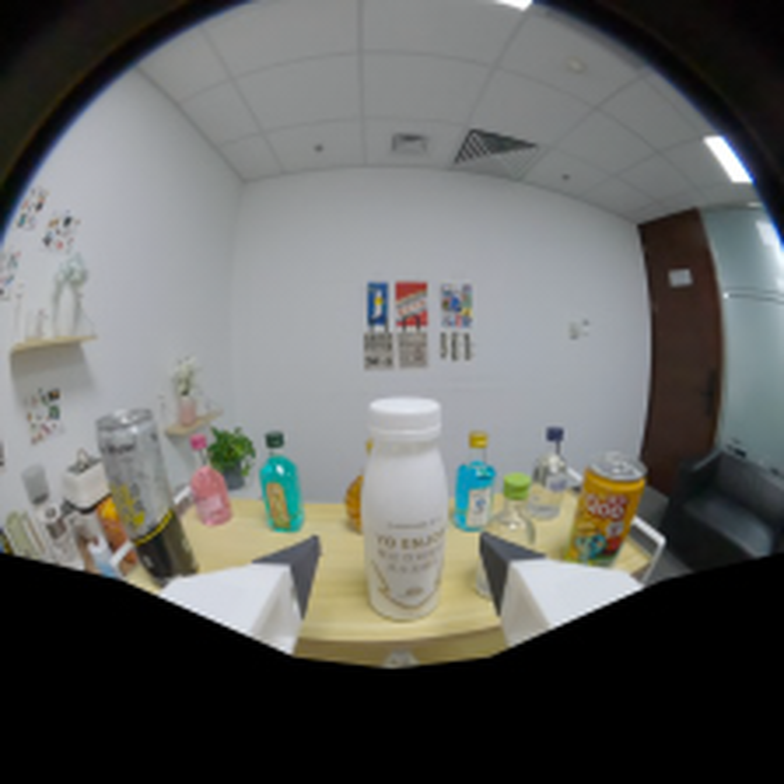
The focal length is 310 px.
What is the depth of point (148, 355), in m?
1.011
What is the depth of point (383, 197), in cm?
180.6
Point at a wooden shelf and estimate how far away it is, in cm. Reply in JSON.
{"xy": [334, 533], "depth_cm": 27.6}
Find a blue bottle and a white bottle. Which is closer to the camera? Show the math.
Blue bottle: pixel (281, 484), depth: about 26.4 cm
White bottle: pixel (404, 509), depth: about 15.2 cm
Comparison: 15.2 < 26.4
Closer: white bottle
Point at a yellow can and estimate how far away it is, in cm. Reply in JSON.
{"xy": [603, 509], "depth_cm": 16.9}
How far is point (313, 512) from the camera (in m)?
0.315
